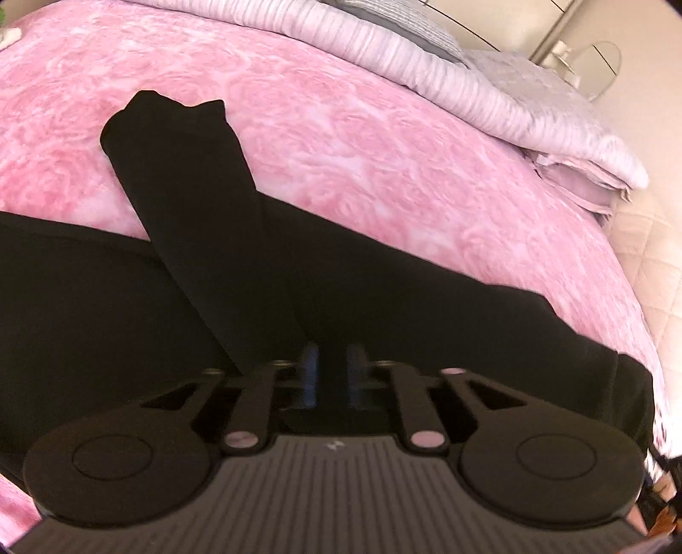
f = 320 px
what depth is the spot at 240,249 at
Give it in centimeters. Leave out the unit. 21.0
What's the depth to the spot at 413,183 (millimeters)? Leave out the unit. 397
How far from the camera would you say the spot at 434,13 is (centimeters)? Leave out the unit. 138.9
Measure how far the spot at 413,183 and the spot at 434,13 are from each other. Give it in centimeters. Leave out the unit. 185.1
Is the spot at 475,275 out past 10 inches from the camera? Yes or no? yes
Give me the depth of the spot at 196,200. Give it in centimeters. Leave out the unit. 21.8
